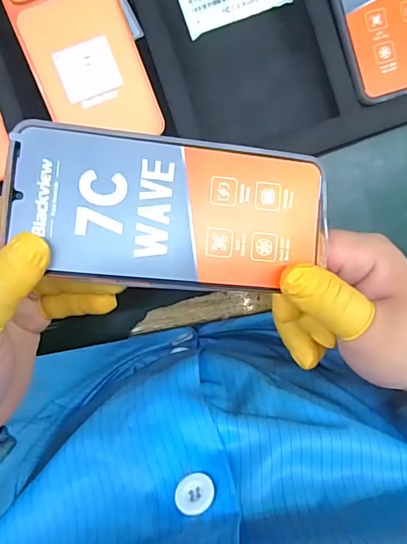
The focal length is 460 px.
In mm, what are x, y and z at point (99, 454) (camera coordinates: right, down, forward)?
(-57, 99, 261)

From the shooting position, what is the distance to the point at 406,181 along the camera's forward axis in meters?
0.36

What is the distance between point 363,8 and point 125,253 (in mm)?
262

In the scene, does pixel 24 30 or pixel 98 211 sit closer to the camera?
pixel 98 211

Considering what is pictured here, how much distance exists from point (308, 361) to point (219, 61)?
23.0 cm

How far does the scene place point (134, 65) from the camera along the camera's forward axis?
330mm

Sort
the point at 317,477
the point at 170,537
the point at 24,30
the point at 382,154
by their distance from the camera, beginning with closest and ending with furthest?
the point at 170,537 < the point at 317,477 < the point at 24,30 < the point at 382,154

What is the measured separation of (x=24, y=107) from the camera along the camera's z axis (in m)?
0.33

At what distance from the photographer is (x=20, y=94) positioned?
32.8 centimetres

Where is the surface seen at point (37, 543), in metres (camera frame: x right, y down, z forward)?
(-0.084, 0.138, 0.245)

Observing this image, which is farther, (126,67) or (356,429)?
(126,67)

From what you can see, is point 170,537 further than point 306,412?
No

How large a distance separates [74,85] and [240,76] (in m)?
0.12

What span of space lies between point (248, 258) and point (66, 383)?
0.28 metres

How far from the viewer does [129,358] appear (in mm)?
415

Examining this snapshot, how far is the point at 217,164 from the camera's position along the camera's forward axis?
0.24m

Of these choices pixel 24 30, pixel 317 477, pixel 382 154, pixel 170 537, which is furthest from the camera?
pixel 382 154

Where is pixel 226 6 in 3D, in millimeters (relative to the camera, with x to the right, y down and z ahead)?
(17, -202, 342)

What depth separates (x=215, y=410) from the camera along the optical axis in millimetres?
259

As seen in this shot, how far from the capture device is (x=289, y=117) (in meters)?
0.35

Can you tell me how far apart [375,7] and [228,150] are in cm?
19.4

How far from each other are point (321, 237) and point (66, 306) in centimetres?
15.5

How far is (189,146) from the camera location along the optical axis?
24.2 cm
